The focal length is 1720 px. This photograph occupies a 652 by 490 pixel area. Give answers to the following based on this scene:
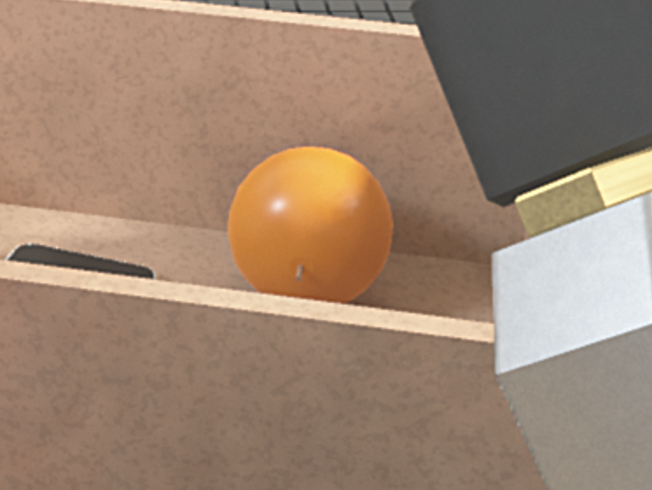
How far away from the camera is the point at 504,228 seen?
851 mm

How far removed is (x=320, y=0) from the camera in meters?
1.098

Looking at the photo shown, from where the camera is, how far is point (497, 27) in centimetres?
25.9

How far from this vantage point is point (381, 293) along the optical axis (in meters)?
0.831

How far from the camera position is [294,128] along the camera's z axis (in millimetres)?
835

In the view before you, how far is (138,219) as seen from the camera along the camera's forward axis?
871 mm

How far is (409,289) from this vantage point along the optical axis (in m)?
0.836
